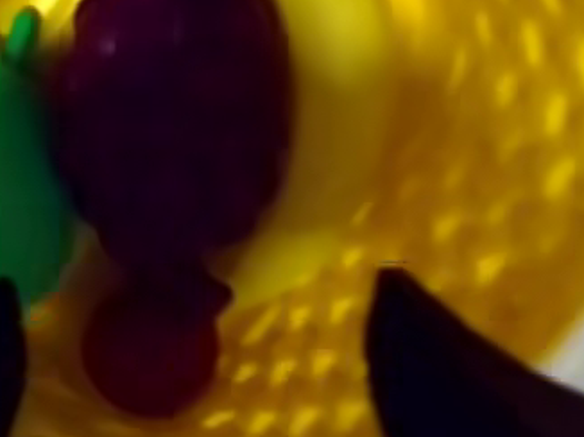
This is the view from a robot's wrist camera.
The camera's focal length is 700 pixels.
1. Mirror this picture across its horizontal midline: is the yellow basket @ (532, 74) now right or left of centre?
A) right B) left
A
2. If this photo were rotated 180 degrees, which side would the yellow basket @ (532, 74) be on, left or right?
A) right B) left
B
